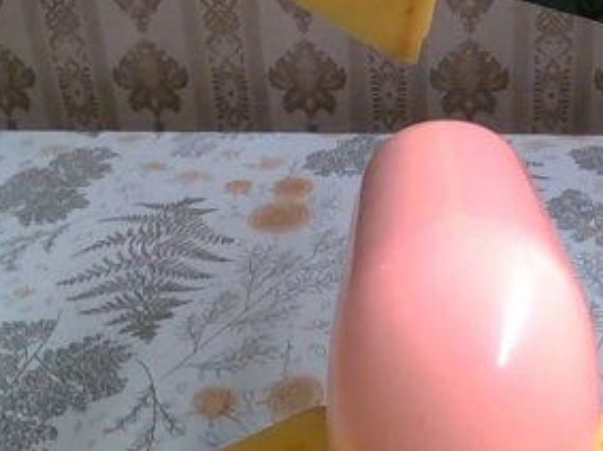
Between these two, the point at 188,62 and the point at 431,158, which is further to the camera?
the point at 188,62

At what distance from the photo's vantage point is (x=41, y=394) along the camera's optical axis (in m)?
0.44

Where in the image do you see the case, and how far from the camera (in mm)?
(454, 362), 56 mm

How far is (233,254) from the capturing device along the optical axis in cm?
53.3

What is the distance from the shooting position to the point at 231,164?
2.110 feet

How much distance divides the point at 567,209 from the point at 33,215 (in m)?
0.36

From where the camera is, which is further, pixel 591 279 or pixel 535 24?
pixel 535 24

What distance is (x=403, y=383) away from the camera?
58 mm

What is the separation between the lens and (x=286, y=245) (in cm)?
53.4

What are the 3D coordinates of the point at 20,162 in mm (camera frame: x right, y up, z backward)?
(-212, 50, -676)

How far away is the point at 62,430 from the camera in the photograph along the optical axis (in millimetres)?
415

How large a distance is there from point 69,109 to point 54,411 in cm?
42.5

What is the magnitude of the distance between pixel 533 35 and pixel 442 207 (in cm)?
63.4

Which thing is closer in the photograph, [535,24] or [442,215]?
[442,215]

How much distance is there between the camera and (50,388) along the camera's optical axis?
0.44m

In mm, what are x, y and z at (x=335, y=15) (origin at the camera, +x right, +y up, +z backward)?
(5, 30, -119)

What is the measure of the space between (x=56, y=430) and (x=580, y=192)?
35.2 centimetres

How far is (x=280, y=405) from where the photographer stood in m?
0.41
